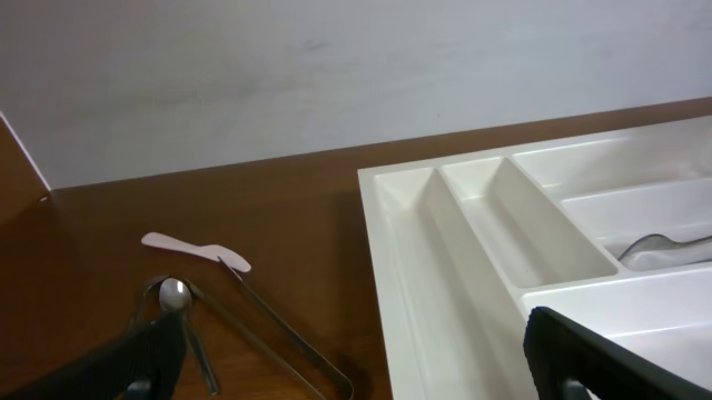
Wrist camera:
Sideways adjustment for the spoon at column 174, row 293? Use a full sentence.
Relative to the jaws, the side-to-side position of the spoon at column 174, row 293 is 0.175 m left.
Give the along-axis distance from the fingertip plane to the spoon at column 174, row 293. Use a full sentence.
Along where the gripper points, the separation between its tips and the spoon at column 174, row 293 is 0.197 m.
